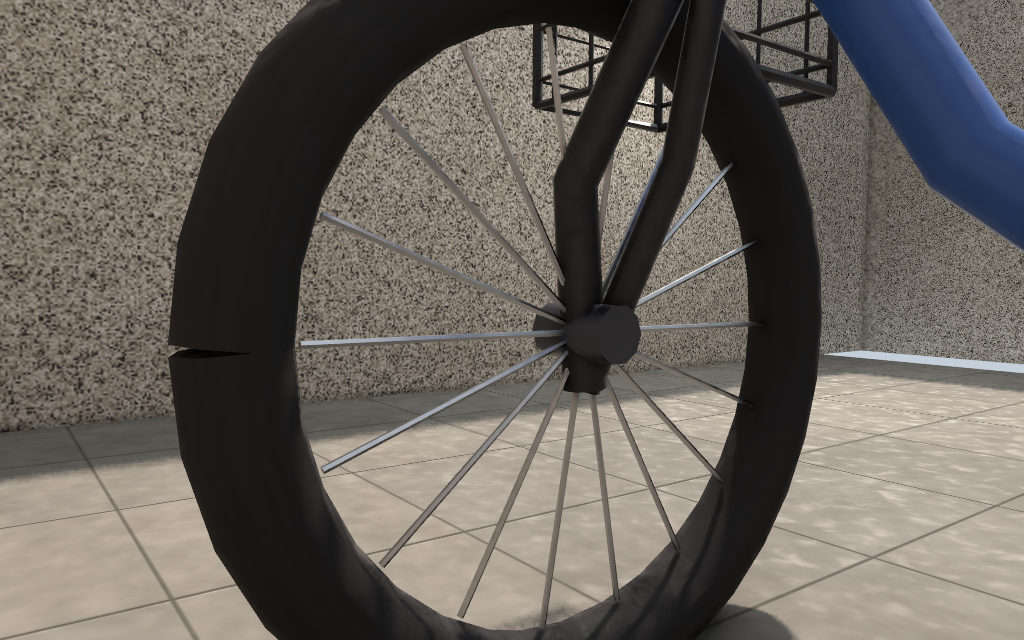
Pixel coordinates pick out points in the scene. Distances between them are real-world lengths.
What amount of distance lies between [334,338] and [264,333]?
7.575 feet

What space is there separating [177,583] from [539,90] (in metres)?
0.994

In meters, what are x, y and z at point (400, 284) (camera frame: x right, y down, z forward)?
(-0.462, -0.147, 3.035)

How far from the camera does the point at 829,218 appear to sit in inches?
192.87

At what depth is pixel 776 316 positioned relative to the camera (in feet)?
3.637

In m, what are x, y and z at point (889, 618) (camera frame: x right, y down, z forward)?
(0.545, 0.431, 1.058)

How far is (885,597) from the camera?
1128 mm

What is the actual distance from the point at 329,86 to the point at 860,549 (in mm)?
1220

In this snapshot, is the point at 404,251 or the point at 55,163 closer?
the point at 404,251

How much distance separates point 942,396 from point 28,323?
11.377 feet

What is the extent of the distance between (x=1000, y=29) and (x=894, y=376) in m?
2.390

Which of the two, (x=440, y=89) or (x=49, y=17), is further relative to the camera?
(x=440, y=89)

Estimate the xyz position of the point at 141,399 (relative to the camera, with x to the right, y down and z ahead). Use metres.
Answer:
(-1.253, 0.269, 2.480)

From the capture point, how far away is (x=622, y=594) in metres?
0.990

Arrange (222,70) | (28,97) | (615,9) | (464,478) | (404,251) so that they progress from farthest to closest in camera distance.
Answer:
(222,70)
(28,97)
(464,478)
(615,9)
(404,251)

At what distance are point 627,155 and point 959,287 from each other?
2533mm

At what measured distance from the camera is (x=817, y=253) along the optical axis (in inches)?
44.06

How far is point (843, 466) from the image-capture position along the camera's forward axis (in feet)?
6.329

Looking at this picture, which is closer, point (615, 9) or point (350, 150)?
point (615, 9)

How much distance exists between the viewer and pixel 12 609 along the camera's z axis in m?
1.062

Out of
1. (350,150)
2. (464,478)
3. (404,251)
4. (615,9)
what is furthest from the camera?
(350,150)

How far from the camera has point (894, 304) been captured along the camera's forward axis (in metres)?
5.027

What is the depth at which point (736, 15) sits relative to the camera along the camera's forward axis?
4.225m
